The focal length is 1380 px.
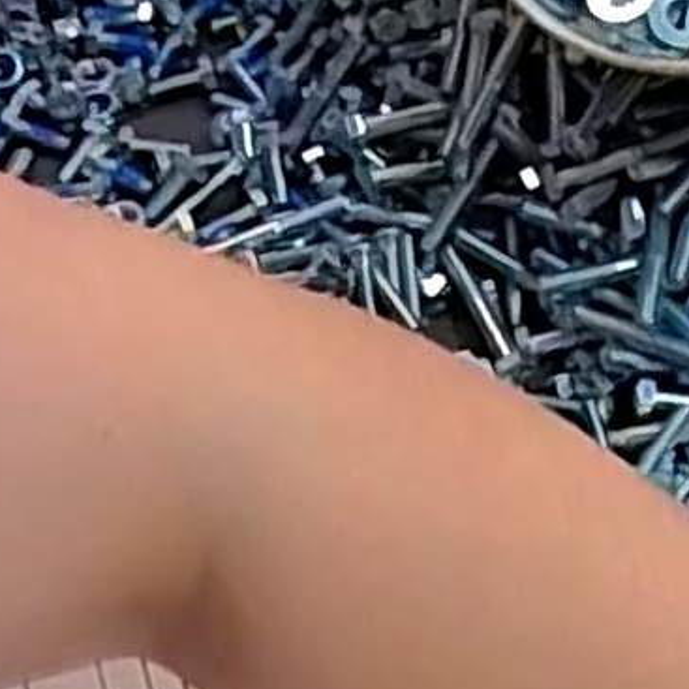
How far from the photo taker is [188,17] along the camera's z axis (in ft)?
1.728

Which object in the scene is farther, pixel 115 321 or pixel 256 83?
pixel 256 83

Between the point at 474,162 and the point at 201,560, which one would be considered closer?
the point at 201,560

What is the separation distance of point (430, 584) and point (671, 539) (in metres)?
0.056

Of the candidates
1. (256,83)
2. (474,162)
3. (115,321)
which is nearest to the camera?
(115,321)

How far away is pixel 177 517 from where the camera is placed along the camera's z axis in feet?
0.738

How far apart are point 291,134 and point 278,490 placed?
269mm

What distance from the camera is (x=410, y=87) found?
459 mm

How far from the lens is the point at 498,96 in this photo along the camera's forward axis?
17.29 inches

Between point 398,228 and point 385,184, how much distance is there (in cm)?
1.7

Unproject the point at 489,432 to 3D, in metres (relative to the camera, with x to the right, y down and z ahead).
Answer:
(0.026, 0.016, 0.252)

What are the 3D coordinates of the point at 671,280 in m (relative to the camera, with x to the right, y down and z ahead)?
(0.099, -0.019, 0.413)

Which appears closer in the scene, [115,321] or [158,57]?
[115,321]

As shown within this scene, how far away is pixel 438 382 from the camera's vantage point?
0.250 m

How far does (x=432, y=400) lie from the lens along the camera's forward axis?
24.6 cm

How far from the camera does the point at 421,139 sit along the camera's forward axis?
0.462 m

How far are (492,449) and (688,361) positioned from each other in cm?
17.5

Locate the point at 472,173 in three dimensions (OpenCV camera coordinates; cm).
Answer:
(4.1, -5.5, 44.3)

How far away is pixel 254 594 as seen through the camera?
23.2 cm

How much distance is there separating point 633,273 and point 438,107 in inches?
3.49

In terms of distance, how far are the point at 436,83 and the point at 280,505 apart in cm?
26.8

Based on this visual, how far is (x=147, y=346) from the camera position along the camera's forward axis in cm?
22.5

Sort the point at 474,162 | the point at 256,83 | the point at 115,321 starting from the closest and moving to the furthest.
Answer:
the point at 115,321 → the point at 474,162 → the point at 256,83
